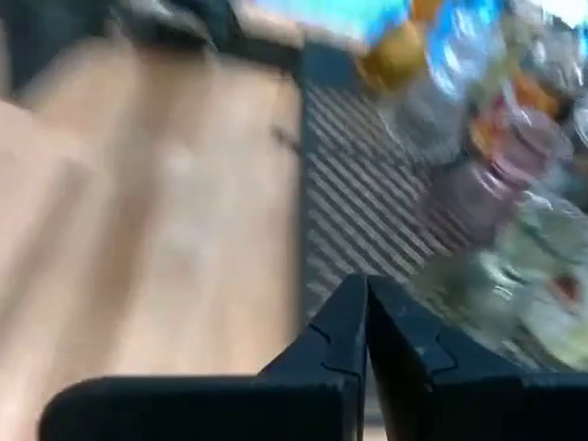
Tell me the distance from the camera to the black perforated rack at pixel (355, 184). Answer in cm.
45.7 cm

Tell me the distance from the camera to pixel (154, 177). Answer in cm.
39.5 cm

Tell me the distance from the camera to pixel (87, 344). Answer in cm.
30.1 cm

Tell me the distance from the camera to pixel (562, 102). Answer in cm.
24.6 cm

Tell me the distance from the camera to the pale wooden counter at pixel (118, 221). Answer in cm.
36.1 cm

